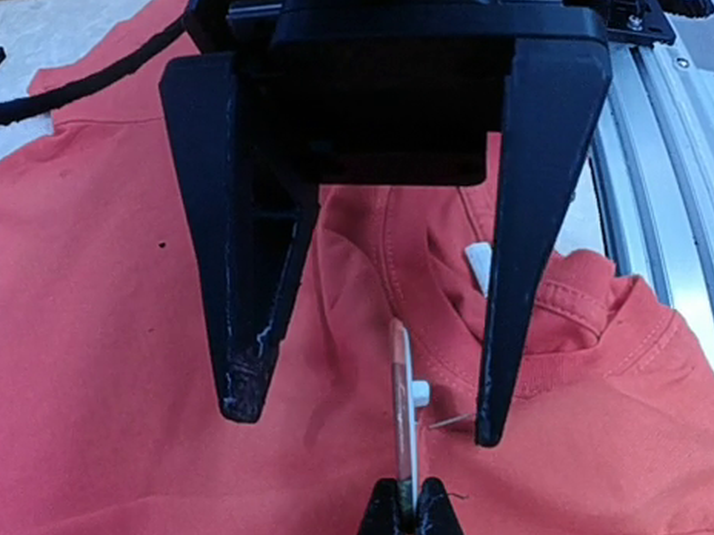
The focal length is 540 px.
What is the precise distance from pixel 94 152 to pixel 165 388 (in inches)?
6.11

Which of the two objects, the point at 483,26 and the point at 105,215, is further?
the point at 105,215

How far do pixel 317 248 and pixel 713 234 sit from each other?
19.5 cm

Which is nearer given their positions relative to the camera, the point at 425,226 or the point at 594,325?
the point at 594,325

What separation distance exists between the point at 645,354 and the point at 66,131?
13.01 inches

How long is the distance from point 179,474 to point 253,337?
10.3 cm

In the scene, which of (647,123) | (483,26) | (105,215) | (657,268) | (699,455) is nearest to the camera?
(483,26)

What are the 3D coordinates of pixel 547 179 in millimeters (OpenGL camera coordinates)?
(34, 16, -92)

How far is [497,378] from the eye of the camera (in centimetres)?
9.9

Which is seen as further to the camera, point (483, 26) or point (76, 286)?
point (76, 286)

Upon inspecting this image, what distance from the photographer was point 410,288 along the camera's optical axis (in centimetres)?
21.1

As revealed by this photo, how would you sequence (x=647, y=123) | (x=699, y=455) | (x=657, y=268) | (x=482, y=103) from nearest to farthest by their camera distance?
1. (x=482, y=103)
2. (x=699, y=455)
3. (x=657, y=268)
4. (x=647, y=123)

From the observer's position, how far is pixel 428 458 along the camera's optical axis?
0.587 feet

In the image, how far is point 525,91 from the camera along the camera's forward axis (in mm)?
91

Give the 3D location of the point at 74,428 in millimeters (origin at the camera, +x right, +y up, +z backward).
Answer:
(-117, -68, -199)

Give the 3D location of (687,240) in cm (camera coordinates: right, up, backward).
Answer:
(16.1, 1.1, -23.2)

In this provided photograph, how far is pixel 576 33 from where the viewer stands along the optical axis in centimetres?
8.9

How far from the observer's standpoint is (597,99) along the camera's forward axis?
8.9 centimetres

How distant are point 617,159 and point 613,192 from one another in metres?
0.03

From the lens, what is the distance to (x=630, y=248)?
0.23 metres

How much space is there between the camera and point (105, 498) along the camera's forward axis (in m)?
0.18

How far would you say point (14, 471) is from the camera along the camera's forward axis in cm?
18.8

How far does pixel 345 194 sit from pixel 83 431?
0.508 feet
